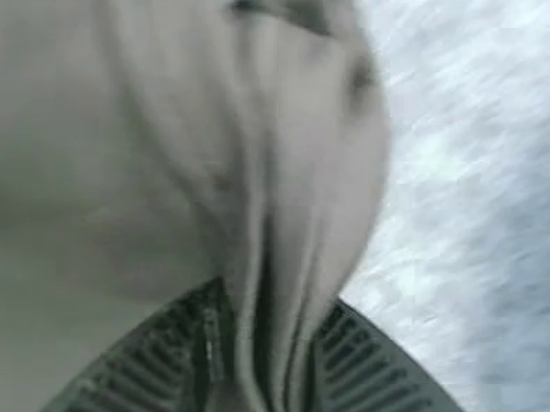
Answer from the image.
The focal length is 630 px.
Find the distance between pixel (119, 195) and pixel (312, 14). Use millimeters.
58
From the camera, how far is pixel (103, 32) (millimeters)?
133
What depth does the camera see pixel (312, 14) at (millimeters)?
137
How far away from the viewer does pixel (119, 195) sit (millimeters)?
139
